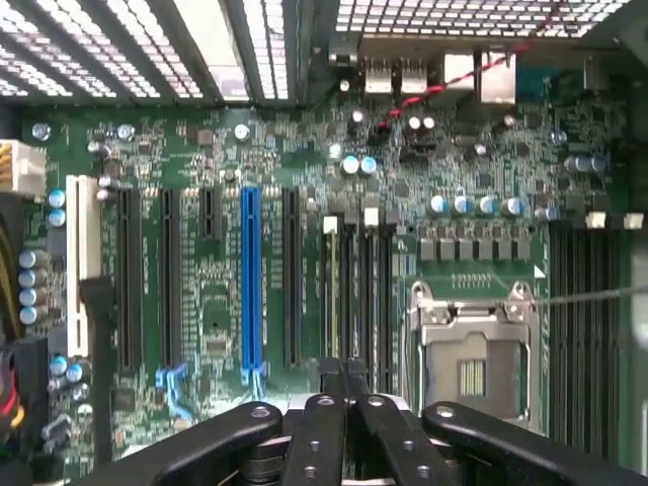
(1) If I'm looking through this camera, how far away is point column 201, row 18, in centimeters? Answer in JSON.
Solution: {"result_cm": 12.8}
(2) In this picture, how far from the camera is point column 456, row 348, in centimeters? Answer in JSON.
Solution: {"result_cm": 21.0}
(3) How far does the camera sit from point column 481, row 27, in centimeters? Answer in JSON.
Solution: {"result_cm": 16.8}
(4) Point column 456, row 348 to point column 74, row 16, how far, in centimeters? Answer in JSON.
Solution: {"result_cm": 21.3}
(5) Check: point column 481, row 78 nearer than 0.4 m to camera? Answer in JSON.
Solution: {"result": true}
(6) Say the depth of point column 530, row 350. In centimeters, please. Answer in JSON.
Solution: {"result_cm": 21.2}
